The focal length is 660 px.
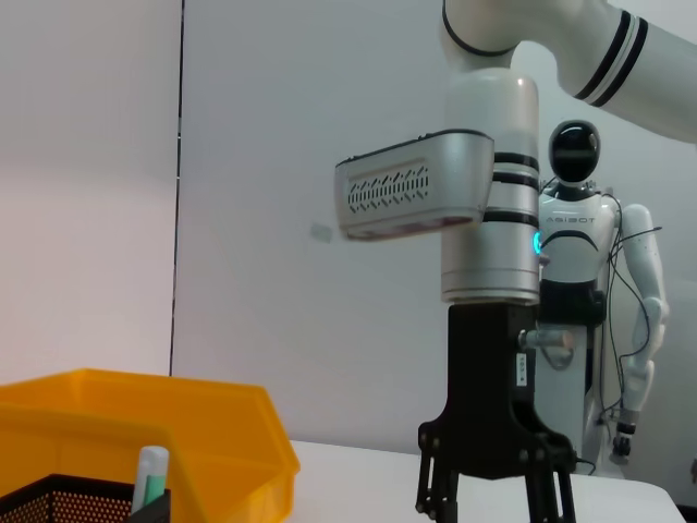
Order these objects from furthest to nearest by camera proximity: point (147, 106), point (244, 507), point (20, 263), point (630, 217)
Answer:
point (630, 217), point (147, 106), point (20, 263), point (244, 507)

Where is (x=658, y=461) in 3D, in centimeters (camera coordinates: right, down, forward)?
(125.6, 78.1, 265.4)

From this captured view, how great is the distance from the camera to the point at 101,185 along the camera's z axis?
0.73m

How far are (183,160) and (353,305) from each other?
0.30 metres

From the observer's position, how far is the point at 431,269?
80.4 cm

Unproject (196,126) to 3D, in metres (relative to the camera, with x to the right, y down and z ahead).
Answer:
(-0.189, -0.181, 0.873)

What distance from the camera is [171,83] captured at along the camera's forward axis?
85.7 cm

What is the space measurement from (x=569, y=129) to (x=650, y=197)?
2.362 ft

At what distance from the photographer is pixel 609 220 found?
2234 millimetres

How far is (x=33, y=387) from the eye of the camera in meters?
0.54

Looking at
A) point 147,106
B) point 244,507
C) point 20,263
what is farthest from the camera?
point 147,106

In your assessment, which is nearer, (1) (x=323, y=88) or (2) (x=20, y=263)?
(2) (x=20, y=263)

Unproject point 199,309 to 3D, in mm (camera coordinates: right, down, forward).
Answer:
(-185, 60, 869)

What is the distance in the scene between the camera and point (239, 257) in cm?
85.8

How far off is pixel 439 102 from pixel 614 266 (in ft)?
5.82

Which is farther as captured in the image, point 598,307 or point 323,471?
point 598,307

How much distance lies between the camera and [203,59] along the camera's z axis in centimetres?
87.2

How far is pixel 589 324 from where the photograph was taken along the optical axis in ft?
7.80

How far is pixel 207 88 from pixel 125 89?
0.13m

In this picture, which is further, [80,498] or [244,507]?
[244,507]

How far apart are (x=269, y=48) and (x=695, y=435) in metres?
2.50

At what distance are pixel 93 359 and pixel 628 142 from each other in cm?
248.4

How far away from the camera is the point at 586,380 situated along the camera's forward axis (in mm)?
2454
